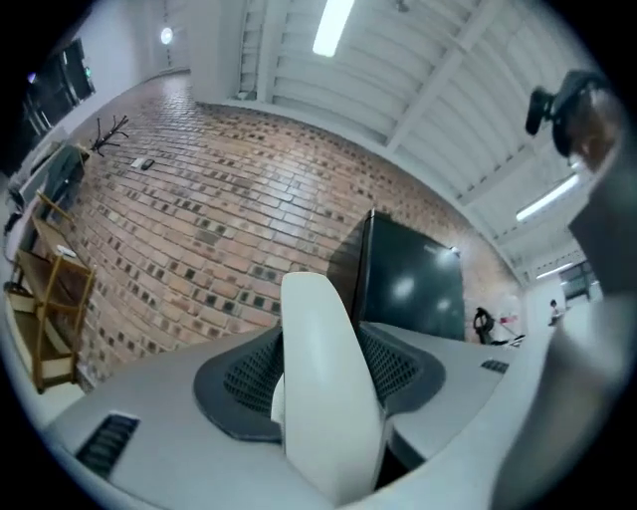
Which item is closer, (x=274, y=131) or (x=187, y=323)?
(x=187, y=323)

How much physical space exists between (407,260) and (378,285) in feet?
0.396

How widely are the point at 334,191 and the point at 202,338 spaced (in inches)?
40.94

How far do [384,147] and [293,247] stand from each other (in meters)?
1.621

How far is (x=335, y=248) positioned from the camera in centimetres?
78.2

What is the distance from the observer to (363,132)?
4.910 feet

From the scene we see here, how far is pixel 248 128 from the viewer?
942 millimetres

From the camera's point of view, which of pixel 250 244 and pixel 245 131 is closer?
pixel 250 244

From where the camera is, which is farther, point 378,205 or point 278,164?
point 378,205

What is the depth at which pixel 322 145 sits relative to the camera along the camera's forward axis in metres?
1.094

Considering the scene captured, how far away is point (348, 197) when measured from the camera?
0.949 m

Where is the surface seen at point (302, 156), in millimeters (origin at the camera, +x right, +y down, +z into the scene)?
(-129, -696, 969)

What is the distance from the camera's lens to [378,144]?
1.406 m

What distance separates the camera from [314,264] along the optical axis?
2.353 feet

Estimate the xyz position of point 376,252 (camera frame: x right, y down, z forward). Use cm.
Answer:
(13.9, -0.2, 35.7)

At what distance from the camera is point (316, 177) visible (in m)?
0.929

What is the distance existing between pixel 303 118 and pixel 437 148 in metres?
1.622
